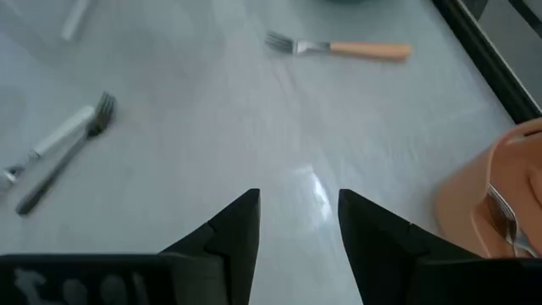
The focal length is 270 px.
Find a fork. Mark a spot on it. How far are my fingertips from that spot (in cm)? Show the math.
Where the fingertips would meet: pixel (298, 201), depth ≈ 10.9 cm
Fork: pixel (386, 51), depth ≈ 37.9 cm
Ahead = object depth − fingertip depth = 37.9 − 10.9 = 27.0 cm
Right of the fingertips ≈ 14.9 cm
Down from the fingertips ≈ -16.4 cm
Straight-line distance = √(ahead² + right² + down²) = √(27.0² + 14.9² + (-16.4)²) = 34.9 cm
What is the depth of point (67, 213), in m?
0.32
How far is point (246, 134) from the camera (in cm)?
35.4
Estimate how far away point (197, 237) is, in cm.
6.5
